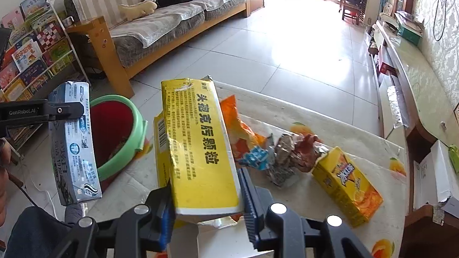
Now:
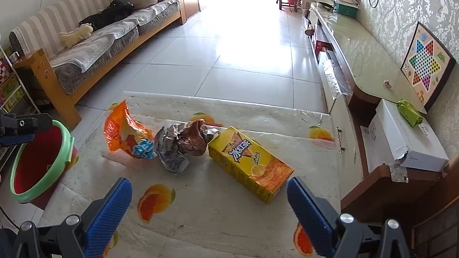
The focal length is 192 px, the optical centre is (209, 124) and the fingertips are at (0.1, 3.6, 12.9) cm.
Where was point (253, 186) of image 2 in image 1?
[352, 211]
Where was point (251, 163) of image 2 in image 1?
[354, 188]
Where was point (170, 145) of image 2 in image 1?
[284, 158]
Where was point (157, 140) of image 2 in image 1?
[266, 148]
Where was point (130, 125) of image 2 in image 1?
[241, 127]
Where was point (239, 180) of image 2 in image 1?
[338, 202]
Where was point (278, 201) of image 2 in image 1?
[364, 227]
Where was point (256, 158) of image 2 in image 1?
[358, 183]
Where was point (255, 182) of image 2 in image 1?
[356, 208]
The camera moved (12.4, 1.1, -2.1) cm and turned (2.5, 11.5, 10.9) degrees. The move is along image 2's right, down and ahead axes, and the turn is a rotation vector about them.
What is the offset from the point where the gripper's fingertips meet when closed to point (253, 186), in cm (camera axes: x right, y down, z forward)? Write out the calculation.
Same point in image 1: (352, 211)
Lens distortion: too large to triangulate
Estimated depth ~ 25.8 cm
Right of the camera ~ 6.3 cm
Down from the camera ~ 8.9 cm
Offset = (right, down, depth) - fingertips = (6.3, 8.9, 25.8) - (0.1, 3.6, 12.9) = (6.2, 5.3, 12.9) cm
Is that point where the fingertips would close? no
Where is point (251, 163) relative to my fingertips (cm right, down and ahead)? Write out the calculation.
Same point in image 1: (354, 188)
Lens distortion: too large to triangulate
Estimated depth ~ 27.3 cm
Right of the camera ~ 6.1 cm
Down from the camera ~ 5.7 cm
Offset = (right, down, depth) - fingertips = (6.1, 5.7, 27.3) - (0.1, 3.6, 12.9) = (6.0, 2.1, 14.4) cm
Is that point where the fingertips would close? no
